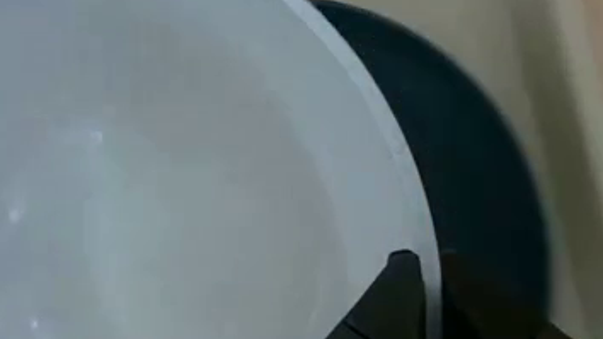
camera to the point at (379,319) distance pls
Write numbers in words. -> Three inches
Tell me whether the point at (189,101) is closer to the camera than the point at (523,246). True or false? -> True
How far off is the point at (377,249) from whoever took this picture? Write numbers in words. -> Five inches
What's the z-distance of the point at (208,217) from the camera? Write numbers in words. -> Six inches
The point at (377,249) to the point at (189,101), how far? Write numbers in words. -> Two inches
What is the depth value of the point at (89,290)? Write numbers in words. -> Six inches
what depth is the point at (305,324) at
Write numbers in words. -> Five inches
